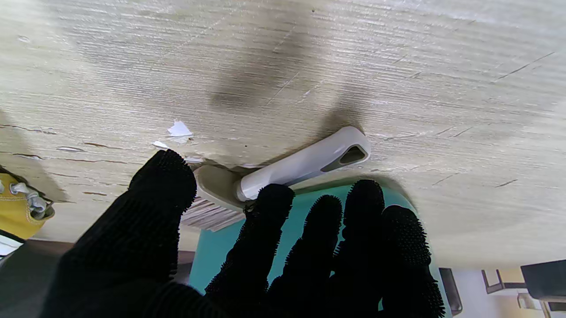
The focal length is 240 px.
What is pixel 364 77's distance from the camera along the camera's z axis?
10.2 centimetres

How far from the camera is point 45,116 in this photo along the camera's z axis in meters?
0.14

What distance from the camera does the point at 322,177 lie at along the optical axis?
0.19m

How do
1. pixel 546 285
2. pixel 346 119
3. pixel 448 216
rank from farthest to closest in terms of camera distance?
pixel 546 285, pixel 448 216, pixel 346 119

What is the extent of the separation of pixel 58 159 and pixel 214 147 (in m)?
0.13

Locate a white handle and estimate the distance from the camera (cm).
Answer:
(305,164), 14.3 cm

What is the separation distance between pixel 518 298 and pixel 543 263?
0.402 ft

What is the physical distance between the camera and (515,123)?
123 mm

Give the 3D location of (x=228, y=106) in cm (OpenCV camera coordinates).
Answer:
(-2.4, -3.1, 12.2)

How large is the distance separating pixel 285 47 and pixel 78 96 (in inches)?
4.22

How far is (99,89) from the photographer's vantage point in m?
0.12

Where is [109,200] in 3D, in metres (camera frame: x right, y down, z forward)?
(-0.182, 0.035, 0.262)

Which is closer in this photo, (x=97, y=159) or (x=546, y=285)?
(x=97, y=159)

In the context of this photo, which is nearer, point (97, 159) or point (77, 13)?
point (77, 13)

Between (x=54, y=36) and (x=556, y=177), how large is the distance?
1.004ft

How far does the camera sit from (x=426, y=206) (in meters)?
0.23

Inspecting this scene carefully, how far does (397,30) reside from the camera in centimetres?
8.4

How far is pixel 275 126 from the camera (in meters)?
0.14
